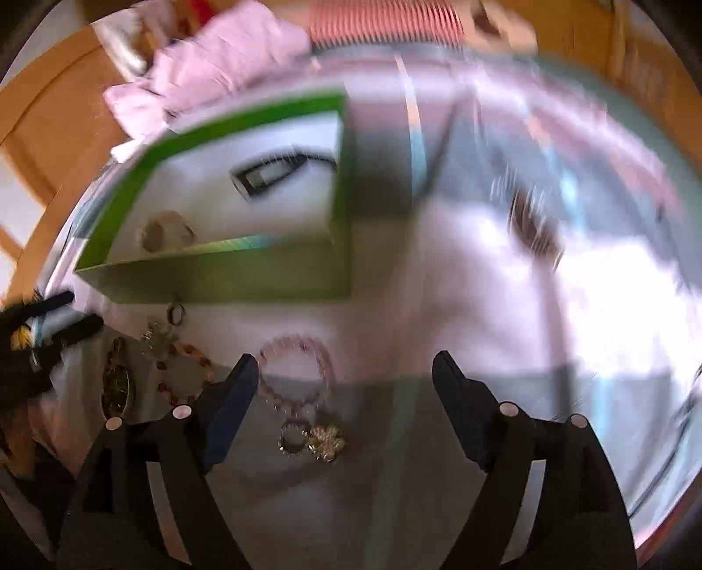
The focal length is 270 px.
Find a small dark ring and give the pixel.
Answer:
(174, 314)

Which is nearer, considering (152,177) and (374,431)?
(374,431)

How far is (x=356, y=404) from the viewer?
15.3cm

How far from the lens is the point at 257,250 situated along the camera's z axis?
0.14m

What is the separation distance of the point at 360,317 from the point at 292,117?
0.23 meters

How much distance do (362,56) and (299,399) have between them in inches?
28.08

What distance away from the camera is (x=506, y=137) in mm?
247

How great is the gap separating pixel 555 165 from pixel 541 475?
306mm

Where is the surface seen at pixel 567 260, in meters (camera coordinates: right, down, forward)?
(0.185, -0.021, 0.170)

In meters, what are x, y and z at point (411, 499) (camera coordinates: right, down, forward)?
(0.038, 0.126, 0.118)

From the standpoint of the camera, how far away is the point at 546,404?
4.99 inches

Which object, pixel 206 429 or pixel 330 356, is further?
pixel 330 356

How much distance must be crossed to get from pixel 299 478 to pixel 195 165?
14.54 inches

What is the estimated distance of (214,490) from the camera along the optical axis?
0.13m

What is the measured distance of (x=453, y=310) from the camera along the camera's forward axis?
0.17m

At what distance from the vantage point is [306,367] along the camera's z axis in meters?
0.17

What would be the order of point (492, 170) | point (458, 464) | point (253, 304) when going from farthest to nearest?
point (492, 170) → point (253, 304) → point (458, 464)

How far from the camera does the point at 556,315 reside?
0.498 ft
